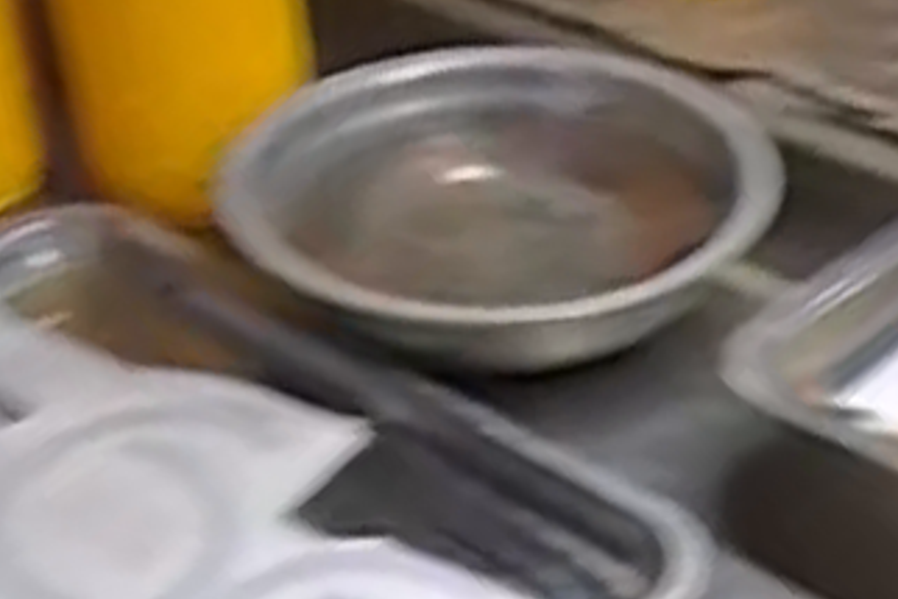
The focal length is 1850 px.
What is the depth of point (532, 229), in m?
0.744
